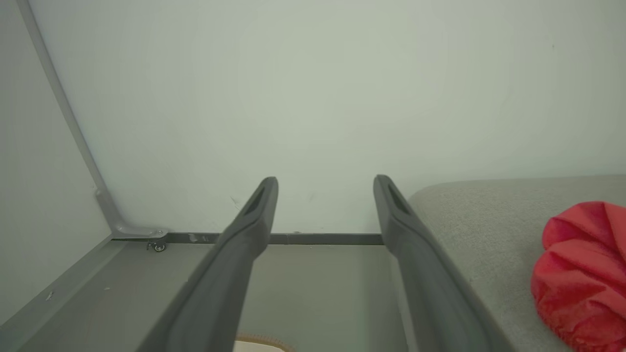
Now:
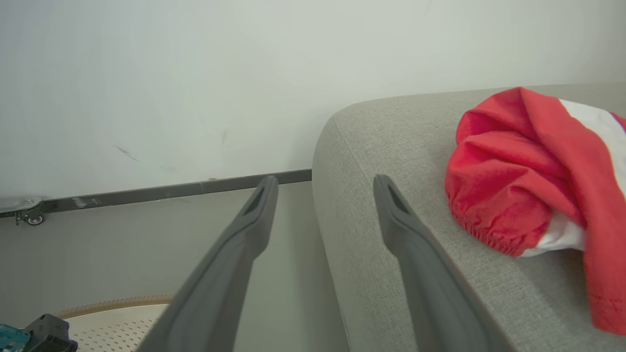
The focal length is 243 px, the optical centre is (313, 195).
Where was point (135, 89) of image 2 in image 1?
[254, 159]
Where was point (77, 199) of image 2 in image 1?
[192, 235]
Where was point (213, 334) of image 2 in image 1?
on the gripper
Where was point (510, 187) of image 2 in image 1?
[590, 301]
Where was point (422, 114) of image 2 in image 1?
[508, 205]
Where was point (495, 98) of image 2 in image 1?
[579, 206]
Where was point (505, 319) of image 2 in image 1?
out of view
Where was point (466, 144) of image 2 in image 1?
[551, 254]
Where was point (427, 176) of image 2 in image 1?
[514, 271]
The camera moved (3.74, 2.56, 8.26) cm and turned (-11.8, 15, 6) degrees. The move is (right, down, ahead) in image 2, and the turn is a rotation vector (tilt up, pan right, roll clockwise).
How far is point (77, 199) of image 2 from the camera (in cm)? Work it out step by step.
Same point in image 1: (192, 235)
Lens distortion: too large to triangulate
Depth ≈ 73.9 cm
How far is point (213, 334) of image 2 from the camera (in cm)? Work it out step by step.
Same point in image 1: it moves with the camera, so can't triangulate
Depth ≈ 5.8 cm
